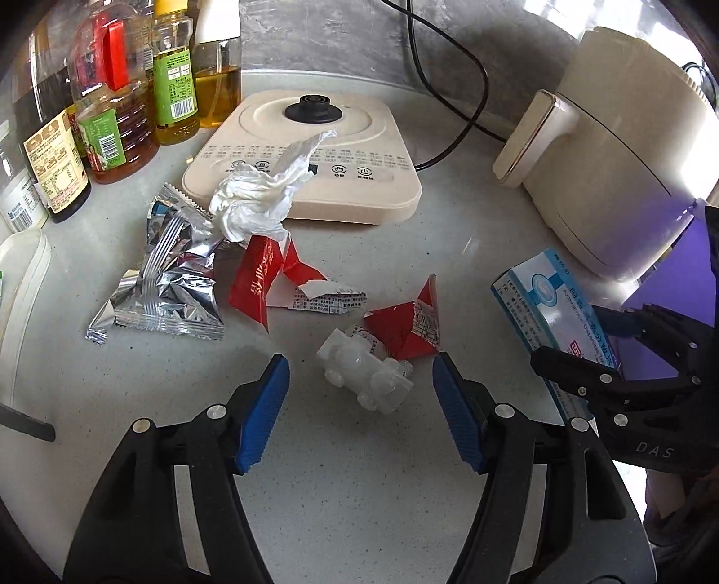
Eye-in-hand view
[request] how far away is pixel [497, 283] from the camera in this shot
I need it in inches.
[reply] 5.6in.
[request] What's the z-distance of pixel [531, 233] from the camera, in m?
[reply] 0.227m.
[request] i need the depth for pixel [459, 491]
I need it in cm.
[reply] 10.3cm.
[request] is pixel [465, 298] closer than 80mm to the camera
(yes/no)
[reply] No.
